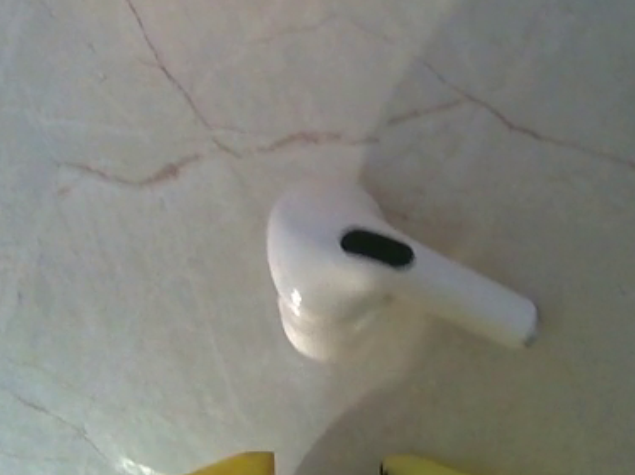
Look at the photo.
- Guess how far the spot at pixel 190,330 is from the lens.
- Estimated at 10.5 cm.
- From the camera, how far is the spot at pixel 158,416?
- 11.3 cm or so.
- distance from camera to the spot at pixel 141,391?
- Depth: 11.3 cm.
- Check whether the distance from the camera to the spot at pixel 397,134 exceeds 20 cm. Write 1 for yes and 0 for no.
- 0
